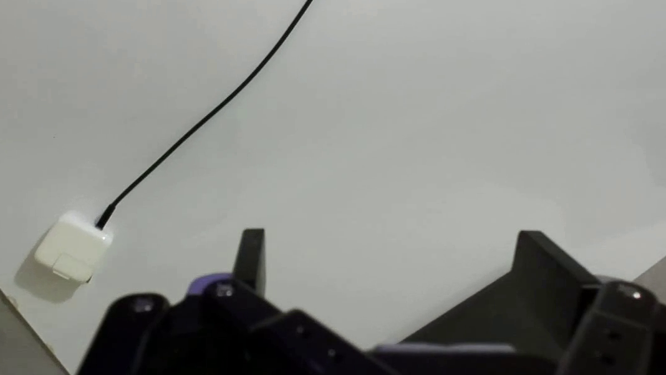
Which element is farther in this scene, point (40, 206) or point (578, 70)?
point (578, 70)

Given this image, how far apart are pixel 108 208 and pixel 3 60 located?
0.450 feet

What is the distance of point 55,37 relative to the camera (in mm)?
350

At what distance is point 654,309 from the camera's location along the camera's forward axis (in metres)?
0.114

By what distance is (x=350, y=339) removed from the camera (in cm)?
47.2

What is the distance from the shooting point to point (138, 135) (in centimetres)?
38.1

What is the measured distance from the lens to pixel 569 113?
517 millimetres

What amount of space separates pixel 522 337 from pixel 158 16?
19.44 inches

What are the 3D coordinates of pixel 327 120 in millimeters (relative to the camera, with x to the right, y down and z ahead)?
(-6, -63, 432)

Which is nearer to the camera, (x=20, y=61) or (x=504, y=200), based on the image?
(x=20, y=61)

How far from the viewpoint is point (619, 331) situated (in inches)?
3.76

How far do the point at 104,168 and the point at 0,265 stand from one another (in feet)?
0.377

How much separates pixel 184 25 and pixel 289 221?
196mm

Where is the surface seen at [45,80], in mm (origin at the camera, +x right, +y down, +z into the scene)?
(-228, -85, 352)

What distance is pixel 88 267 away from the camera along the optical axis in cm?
35.9

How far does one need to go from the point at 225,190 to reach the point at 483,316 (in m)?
0.311

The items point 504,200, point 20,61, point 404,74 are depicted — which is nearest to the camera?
point 20,61

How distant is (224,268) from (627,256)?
1.581 feet

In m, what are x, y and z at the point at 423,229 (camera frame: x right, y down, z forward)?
(0.093, 0.044, 0.480)

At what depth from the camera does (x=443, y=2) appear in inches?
17.87

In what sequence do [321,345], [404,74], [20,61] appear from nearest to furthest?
[321,345], [20,61], [404,74]

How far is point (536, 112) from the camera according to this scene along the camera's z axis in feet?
1.653

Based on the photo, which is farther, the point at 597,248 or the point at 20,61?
the point at 597,248
